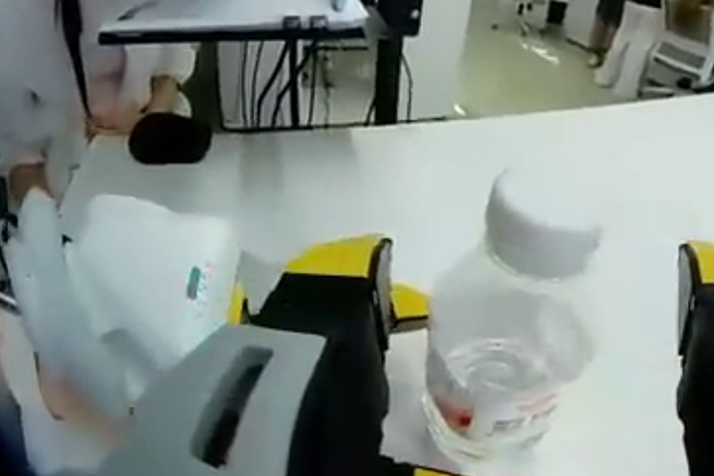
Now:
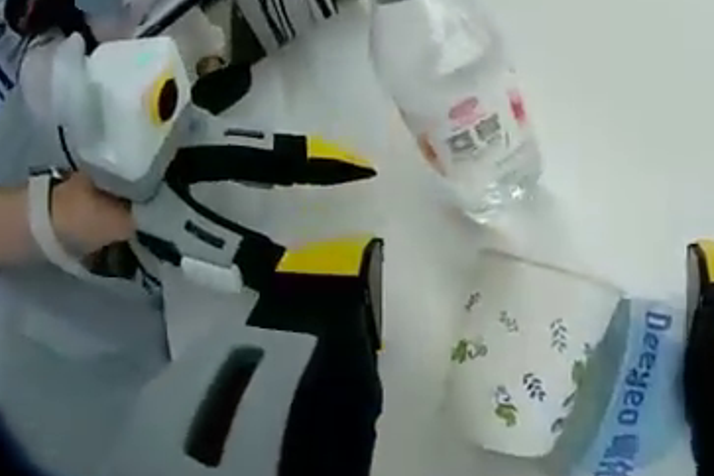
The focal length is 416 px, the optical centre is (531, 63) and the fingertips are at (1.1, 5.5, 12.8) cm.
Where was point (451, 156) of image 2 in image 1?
[489, 430]
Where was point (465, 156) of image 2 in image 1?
[503, 432]
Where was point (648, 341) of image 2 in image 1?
out of view
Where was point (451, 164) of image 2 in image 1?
[483, 434]
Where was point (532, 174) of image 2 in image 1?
[533, 440]
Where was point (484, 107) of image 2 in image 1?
[552, 401]
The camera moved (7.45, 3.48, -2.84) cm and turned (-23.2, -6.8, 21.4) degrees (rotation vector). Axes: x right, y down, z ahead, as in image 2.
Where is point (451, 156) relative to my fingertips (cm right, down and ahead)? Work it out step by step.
In image 1: (489, 430)
Lens distortion: too large to triangulate
Depth ≈ 17.4 cm
Right of the camera = (x − centre x) × depth ÷ focal length = (451 − 531) × 17.4 ÷ 416 = -3.3 cm
Down from the camera = (y − centre y) × depth ÷ focal length = (156 − 63) × 17.4 ÷ 416 = 3.9 cm
Offset = (right, down, depth) − fingertips = (-3.3, 3.9, 17.4) − (1.1, 5.5, 12.8) = (-4.4, -1.6, 4.6) cm
Between the fingers? no
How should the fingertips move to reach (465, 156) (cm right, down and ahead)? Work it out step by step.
In image 1: (503, 432)
Lens distortion: too large to triangulate
Depth ≈ 17.6 cm
Right of the camera = (x − centre x) × depth ÷ focal length = (465 − 531) × 17.6 ÷ 416 = -2.8 cm
Down from the camera = (y − centre y) × depth ÷ focal length = (156 − 63) × 17.6 ÷ 416 = 3.9 cm
Offset = (right, down, depth) − fingertips = (-2.8, 3.9, 17.6) − (1.1, 5.5, 12.8) = (-3.9, -1.6, 4.8) cm
Between the fingers? no
